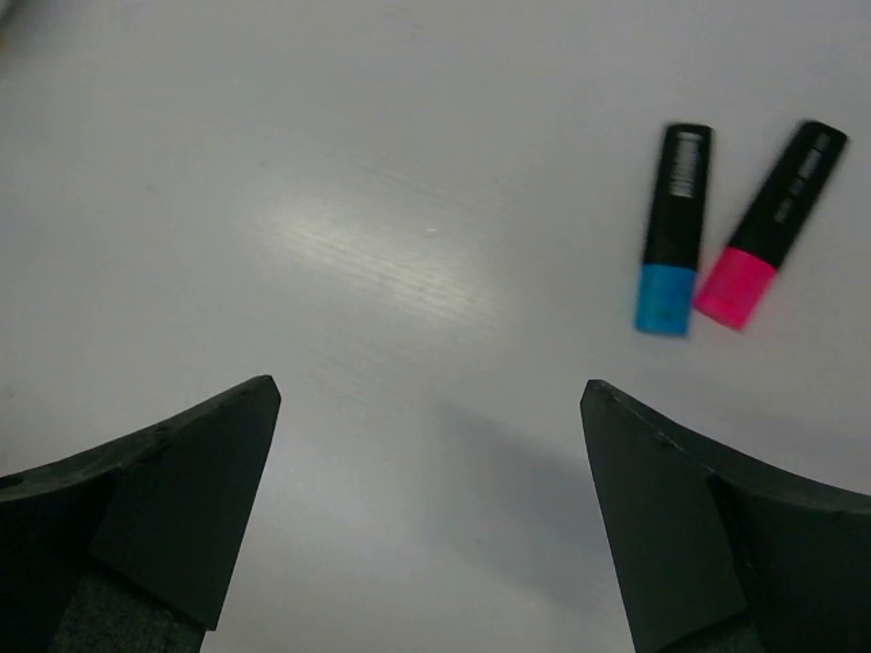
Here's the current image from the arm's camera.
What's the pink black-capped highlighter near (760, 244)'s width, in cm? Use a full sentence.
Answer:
To fit around the pink black-capped highlighter near (760, 244), the fingers should spread 2.5 centimetres.
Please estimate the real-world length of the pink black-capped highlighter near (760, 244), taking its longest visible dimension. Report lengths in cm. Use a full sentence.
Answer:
At its longest, the pink black-capped highlighter near (760, 244) measures roughly 10.7 centimetres.
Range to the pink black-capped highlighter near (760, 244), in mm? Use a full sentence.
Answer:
From the lens, the pink black-capped highlighter near (760, 244) is about 253 millimetres away.
